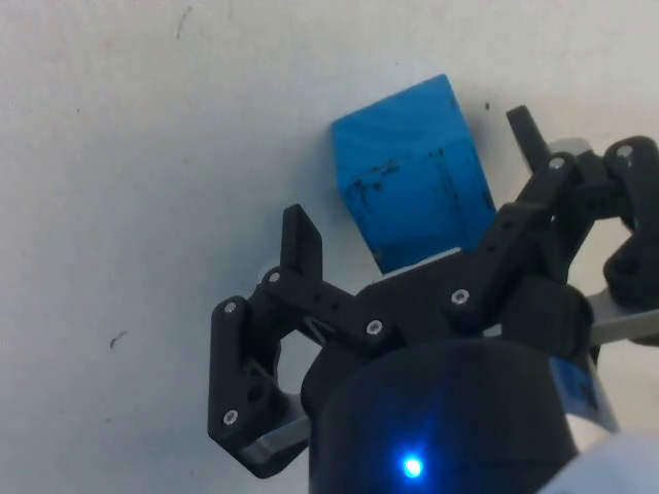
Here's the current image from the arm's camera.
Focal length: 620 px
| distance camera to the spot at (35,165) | 26.6 cm |
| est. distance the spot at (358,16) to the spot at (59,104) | 12.2 cm |
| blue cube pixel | (408,170) |
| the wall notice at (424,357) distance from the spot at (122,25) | no wall notice visible |
